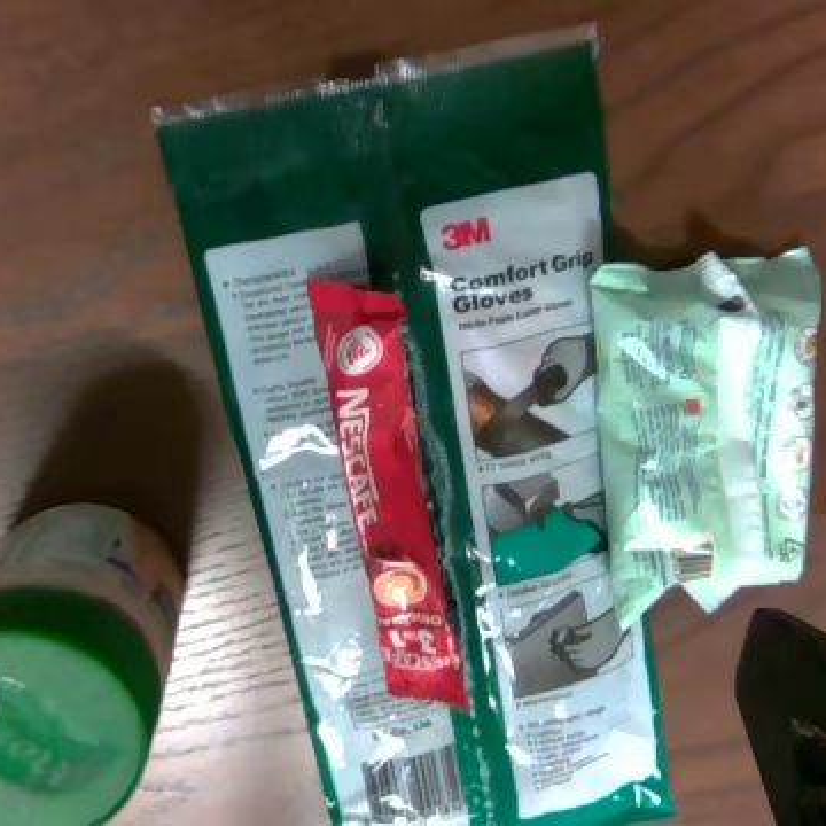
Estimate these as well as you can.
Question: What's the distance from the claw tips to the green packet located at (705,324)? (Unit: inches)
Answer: The fingertips are 7.7 in from the green packet located at (705,324).

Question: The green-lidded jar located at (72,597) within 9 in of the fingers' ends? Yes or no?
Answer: yes

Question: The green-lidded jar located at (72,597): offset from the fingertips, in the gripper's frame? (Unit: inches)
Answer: The fingertips will meet the green-lidded jar located at (72,597) after a gripper-frame move of 2.9 in left, 2.1 in down and 3.3 in forward.

